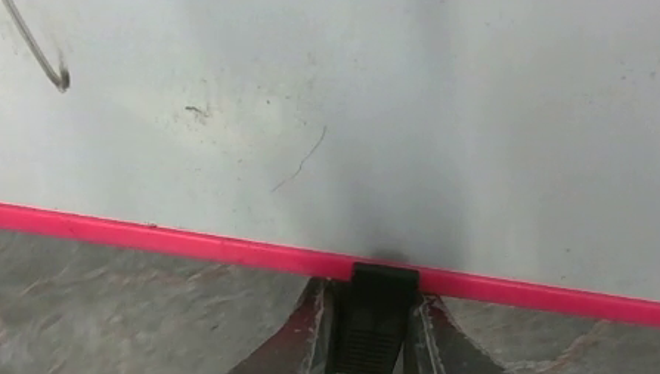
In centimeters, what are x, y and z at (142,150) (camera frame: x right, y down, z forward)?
(-3.3, -0.6, 11.7)

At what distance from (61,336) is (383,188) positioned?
9.1cm

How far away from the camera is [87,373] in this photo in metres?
0.154

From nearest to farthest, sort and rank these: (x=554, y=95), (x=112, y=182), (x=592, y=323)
(x=554, y=95)
(x=112, y=182)
(x=592, y=323)

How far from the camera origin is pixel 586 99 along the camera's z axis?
10.1 centimetres

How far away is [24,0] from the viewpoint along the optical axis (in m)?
0.105

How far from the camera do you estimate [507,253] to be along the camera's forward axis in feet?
0.389

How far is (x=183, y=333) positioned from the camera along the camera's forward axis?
0.507ft

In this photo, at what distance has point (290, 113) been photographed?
10.9 centimetres

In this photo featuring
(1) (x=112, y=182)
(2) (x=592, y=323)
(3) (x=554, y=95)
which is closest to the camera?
(3) (x=554, y=95)

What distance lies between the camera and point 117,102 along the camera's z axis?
113 mm

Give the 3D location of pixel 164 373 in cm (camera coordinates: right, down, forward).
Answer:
(-3.9, 4.5, 15.4)

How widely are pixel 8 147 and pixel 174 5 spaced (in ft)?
0.146

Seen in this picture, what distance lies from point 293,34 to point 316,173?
0.025 m

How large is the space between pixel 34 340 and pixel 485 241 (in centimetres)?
10.9

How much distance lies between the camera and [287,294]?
0.507ft

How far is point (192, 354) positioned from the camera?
15.4 cm

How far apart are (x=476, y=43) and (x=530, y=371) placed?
89 mm

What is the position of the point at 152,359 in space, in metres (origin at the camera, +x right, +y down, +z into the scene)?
(-0.042, 0.041, 0.154)

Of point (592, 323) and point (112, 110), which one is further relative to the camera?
point (592, 323)

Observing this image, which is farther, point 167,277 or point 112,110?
point 167,277

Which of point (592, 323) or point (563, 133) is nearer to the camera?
point (563, 133)
